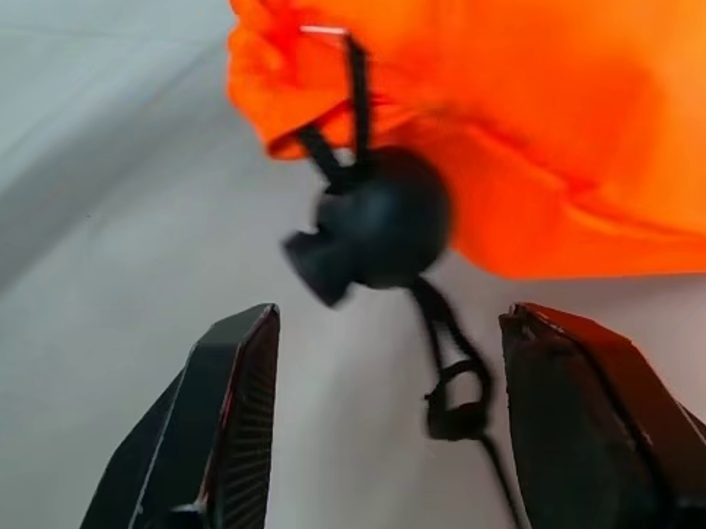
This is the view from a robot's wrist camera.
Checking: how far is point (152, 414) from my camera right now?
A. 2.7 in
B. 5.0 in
A

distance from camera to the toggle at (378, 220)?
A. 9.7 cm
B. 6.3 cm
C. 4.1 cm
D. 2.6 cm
A

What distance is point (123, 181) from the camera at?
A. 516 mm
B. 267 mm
B

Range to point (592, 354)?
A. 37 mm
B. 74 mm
B

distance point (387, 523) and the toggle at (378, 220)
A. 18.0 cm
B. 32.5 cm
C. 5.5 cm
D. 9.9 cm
C

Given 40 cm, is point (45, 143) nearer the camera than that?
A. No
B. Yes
B

